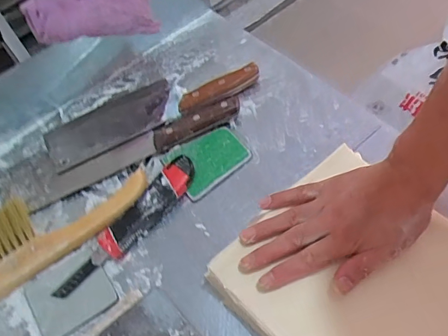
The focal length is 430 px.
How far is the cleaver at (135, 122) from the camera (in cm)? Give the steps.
Edges: (49, 156), (254, 63)
Actual size across the view ≈ 30.8 cm
Size in pixels = √((254 - 49)² + (156 - 63)²) = 225 px
Distance = focal length × actual size / size in pixels = 430 × 30.8 / 225 = 58.9 cm
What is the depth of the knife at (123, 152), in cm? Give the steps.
Edges: (29, 198), (239, 102)
Actual size across the view ≈ 29.3 cm
Size in pixels = √((239 - 29)² + (198 - 102)²) = 231 px
Distance = focal length × actual size / size in pixels = 430 × 29.3 / 231 = 54.5 cm
